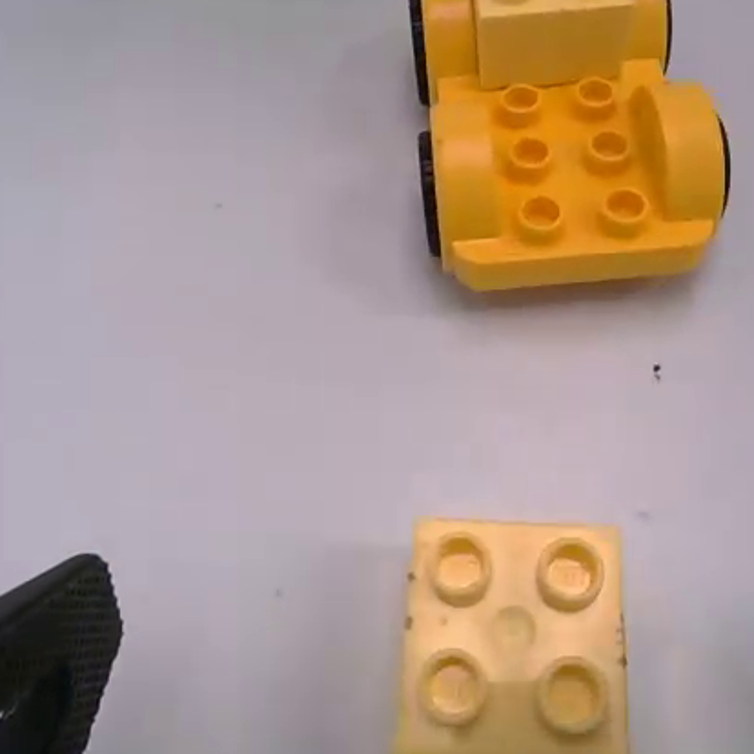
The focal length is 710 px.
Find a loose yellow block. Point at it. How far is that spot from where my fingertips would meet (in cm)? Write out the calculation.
Where the fingertips would meet: at (460, 590), depth ~ 9.5 cm
Loose yellow block: at (512, 663), depth ~ 9.9 cm
Ahead = object depth - fingertip depth = 9.9 - 9.5 = 0.4 cm
Right of the fingertips ~ 0.7 cm
Down from the fingertips ~ 1.2 cm
Distance = sqrt(ahead**2 + right**2 + down**2) = sqrt(0.4**2 + 0.7**2 + 1.2**2) = 1.4 cm
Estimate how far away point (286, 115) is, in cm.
18.6
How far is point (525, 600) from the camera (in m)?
0.10
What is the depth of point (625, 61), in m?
0.16
